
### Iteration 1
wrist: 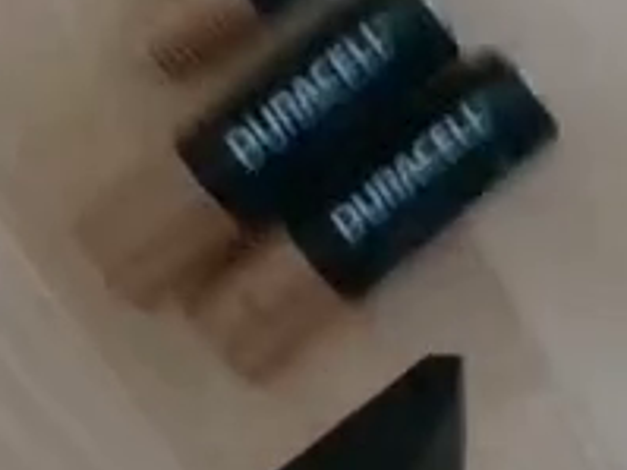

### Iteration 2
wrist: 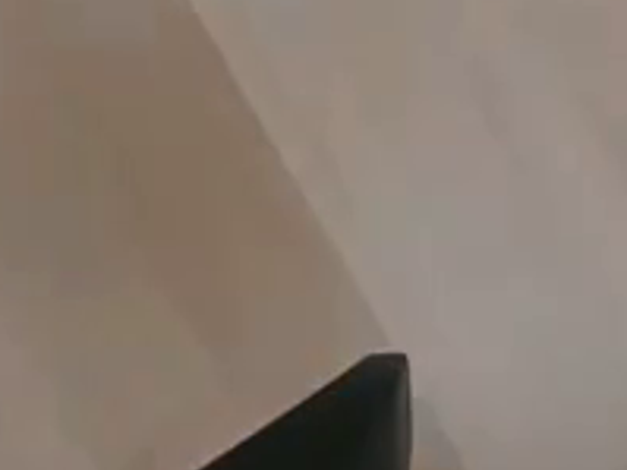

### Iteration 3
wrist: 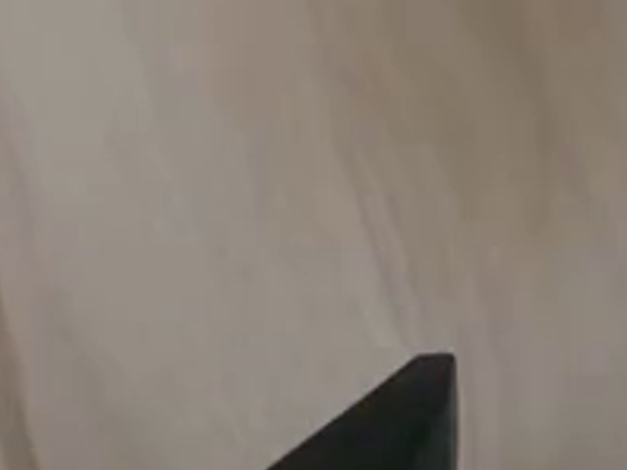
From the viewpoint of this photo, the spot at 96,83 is 14.0 centimetres away.
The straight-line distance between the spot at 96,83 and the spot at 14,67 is 1.0 centimetres.
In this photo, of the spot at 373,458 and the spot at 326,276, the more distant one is the spot at 326,276.
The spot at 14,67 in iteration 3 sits 13.9 centimetres from the camera.
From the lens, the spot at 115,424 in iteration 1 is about 13.0 centimetres away.
